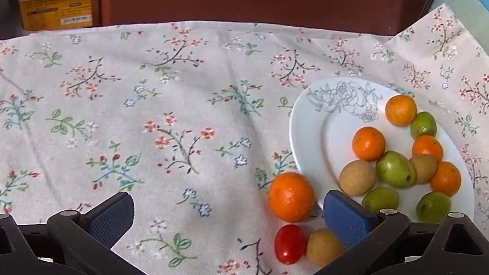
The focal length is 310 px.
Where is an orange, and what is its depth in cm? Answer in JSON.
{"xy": [291, 197], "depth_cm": 19.2}
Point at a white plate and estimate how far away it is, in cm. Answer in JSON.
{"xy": [328, 112], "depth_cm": 28.1}
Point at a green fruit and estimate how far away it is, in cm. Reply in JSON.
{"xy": [395, 169], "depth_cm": 22.5}
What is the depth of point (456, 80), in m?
0.35
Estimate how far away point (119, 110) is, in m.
0.25
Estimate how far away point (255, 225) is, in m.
0.20
